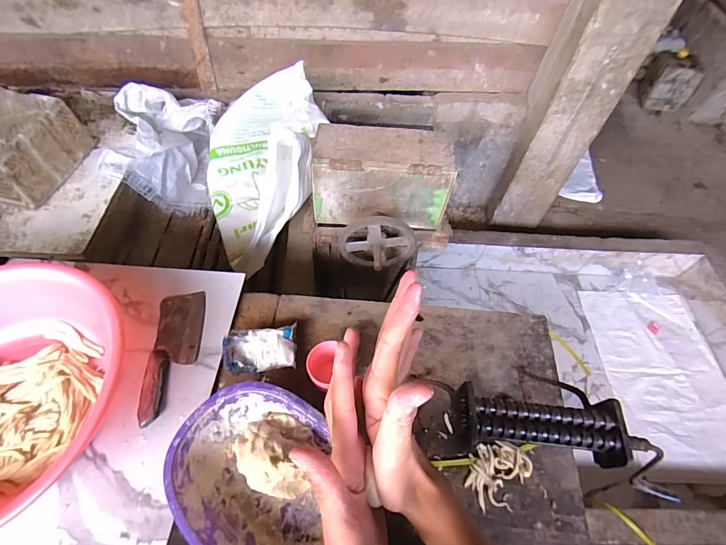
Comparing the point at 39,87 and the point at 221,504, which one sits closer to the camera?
the point at 221,504

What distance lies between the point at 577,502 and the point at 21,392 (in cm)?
90.2

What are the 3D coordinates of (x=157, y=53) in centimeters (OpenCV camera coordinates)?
(-78.7, -83.7, 149.7)

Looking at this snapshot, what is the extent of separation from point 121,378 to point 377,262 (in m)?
0.597

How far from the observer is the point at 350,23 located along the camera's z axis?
145.2 centimetres

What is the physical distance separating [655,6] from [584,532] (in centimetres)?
148.1

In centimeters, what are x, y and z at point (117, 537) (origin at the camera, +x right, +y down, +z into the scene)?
(-33.9, 36.6, 54.1)

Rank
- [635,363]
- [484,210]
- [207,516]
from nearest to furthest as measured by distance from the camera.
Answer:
[207,516], [635,363], [484,210]

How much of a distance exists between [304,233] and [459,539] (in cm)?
92.8

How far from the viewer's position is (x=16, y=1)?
1.360 metres

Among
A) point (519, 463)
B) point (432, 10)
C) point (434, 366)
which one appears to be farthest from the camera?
point (432, 10)

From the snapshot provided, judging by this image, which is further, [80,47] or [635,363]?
[635,363]

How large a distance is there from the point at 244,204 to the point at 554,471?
1.056m

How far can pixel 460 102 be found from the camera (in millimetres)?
1685

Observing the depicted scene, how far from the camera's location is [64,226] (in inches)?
45.76

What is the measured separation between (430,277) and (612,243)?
2.770 ft

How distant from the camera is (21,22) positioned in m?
1.414

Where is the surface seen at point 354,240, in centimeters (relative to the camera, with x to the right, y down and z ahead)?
(-2.4, -8.9, 108.2)

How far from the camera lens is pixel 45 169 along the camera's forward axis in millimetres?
1196

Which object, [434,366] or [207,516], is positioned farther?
[434,366]

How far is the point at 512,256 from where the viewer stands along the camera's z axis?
5.960 feet

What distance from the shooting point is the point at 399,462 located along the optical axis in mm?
259

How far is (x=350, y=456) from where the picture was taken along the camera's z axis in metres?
0.272
